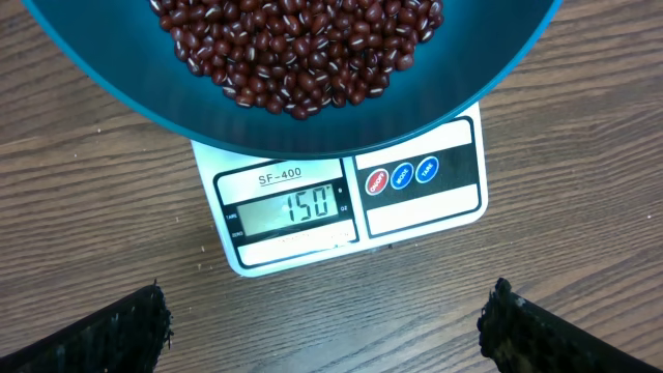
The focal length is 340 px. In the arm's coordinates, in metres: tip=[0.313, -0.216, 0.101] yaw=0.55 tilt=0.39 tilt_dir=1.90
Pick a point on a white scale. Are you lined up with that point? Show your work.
White scale: at (305, 211)
Going straight down, the gripper lands at: (316, 234)
Offset right in the picture ≈ -0.006 m
Offset up in the picture ≈ 0.013 m
Picture right, in the arm's axes = (cos(yaw), sin(yaw)) = (cos(0.55), sin(0.55)) = (0.853, 0.523)
Picture up, in the arm's axes = (-sin(yaw), cos(yaw)) = (-0.523, 0.853)
Move = offset right × picture right + offset up × picture up = -0.006 × (0.853, 0.523) + 0.013 × (-0.523, 0.853) = (-0.012, 0.008) m
New position = tip + move = (0.313, -0.216) + (-0.012, 0.008) = (0.301, -0.208) m
Distance to move = √((-0.012)² + 0.008²) = 0.014 m
Lined up (within 0.02 m)? 0.014 < 0.02, so yes
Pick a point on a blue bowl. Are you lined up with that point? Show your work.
Blue bowl: at (107, 31)
Going straight down, the gripper lands at: (316, 234)
Offset right in the picture ≈ -0.071 m
Offset up in the picture ≈ 0.082 m
Picture right, in the arm's axes = (cos(yaw), sin(yaw)) = (cos(0.55), sin(0.55)) = (0.853, 0.523)
Picture up, in the arm's axes = (-sin(yaw), cos(yaw)) = (-0.523, 0.853)
Move = offset right × picture right + offset up × picture up = -0.071 × (0.853, 0.523) + 0.082 × (-0.523, 0.853) = (-0.103, 0.033) m
New position = tip + move = (0.313, -0.216) + (-0.103, 0.033) = (0.210, -0.183) m
Distance to move = √((-0.103)² + 0.033²) = 0.108 m
Lined up (within 0.02 m)? 0.108 ≥ 0.02, so no
